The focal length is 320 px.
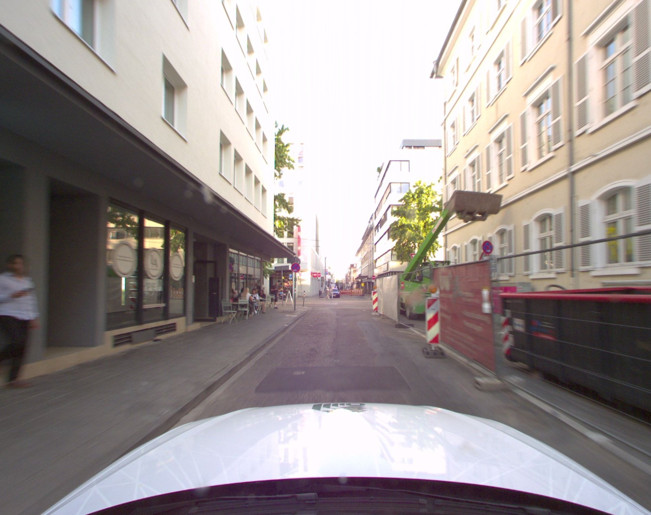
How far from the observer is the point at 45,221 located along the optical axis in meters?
5.28

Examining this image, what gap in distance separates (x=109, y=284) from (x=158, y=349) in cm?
171

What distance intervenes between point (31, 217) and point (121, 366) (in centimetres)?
275

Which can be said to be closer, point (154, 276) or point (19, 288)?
point (19, 288)

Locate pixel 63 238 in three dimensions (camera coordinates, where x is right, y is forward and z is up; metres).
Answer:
(-5.03, 6.43, 0.33)

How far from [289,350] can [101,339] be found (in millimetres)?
3812

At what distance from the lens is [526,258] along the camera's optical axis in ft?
38.8

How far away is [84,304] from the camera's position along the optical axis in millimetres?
6285

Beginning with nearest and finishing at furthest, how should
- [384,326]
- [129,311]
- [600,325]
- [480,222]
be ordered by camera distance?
[600,325] → [129,311] → [384,326] → [480,222]

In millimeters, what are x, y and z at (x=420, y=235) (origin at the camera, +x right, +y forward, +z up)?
(11344, 38432, 2468)

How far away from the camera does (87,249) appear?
6407 mm

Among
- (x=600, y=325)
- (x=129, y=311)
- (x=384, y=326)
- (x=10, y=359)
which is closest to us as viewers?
(x=600, y=325)

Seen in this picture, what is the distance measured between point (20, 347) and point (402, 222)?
35836mm

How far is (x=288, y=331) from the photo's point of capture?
11.7 meters

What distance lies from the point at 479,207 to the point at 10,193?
13574 mm

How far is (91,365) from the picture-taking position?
588 centimetres

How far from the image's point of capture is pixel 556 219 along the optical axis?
33.5ft

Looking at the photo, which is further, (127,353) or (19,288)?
(127,353)

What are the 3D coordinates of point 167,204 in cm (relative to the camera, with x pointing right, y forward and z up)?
(-409, 863, 132)

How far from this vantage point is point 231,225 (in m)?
11.5

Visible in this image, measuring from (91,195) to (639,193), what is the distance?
11.7m

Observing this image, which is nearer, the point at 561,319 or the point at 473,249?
the point at 561,319

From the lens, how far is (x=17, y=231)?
16.2 ft
